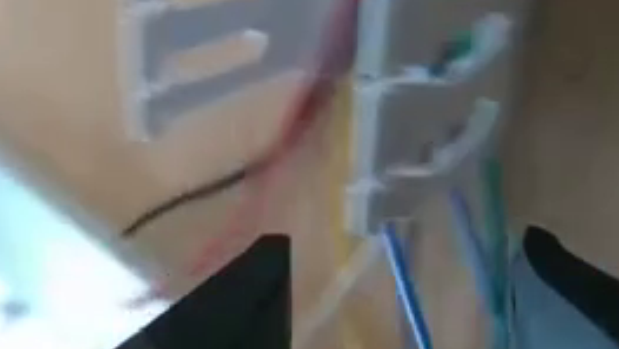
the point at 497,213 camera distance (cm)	15.2
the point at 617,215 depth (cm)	13.7
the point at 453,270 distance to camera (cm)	16.3
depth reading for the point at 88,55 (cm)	21.4
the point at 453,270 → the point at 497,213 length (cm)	1.9
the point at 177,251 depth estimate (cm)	22.0
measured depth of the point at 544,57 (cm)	13.4
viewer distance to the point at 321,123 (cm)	17.1
